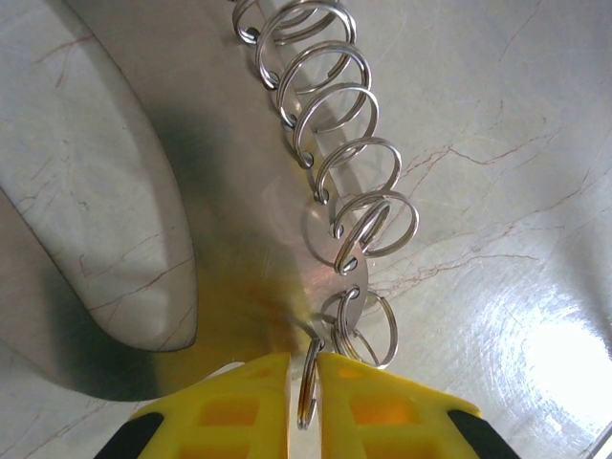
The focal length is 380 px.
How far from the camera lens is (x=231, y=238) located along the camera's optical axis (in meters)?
0.092

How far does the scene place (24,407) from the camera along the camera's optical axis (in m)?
0.083

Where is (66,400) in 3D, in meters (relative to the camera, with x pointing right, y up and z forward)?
(-0.054, -0.039, 0.085)

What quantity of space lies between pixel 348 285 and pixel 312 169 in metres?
0.034

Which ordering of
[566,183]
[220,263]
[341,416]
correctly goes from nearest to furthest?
[341,416] < [220,263] < [566,183]

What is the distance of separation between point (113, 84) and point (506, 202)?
11.9cm

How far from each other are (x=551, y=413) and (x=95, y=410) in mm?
170

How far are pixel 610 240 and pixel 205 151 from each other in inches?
6.28

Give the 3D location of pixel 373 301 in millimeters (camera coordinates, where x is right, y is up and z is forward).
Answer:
(22, -21, 111)

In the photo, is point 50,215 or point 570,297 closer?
point 50,215

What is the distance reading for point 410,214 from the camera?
0.364ft

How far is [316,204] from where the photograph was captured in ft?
0.323

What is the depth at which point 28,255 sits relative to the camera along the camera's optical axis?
0.254ft

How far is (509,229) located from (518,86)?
4.6cm

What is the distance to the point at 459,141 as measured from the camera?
0.370ft

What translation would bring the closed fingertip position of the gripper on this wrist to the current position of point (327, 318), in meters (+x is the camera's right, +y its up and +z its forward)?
(0.007, 0.010, 0.013)

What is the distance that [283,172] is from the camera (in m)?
0.094

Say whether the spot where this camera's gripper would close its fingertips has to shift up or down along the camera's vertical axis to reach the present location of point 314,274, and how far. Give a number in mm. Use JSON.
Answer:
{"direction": "up", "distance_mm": 23}

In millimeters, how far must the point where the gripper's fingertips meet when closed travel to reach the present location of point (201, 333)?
27

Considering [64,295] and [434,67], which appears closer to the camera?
[64,295]

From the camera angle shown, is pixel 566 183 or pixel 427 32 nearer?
pixel 427 32

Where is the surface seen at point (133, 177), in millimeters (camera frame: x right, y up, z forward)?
(-37, 12, 82)

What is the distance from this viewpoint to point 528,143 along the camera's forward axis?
12.3cm

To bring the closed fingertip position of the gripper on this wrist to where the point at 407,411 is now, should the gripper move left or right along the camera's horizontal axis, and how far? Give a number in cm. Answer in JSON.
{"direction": "right", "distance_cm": 1.9}

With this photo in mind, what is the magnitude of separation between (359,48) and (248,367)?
82 millimetres

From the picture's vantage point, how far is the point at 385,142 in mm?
101

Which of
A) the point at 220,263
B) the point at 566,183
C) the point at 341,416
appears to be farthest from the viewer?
the point at 566,183
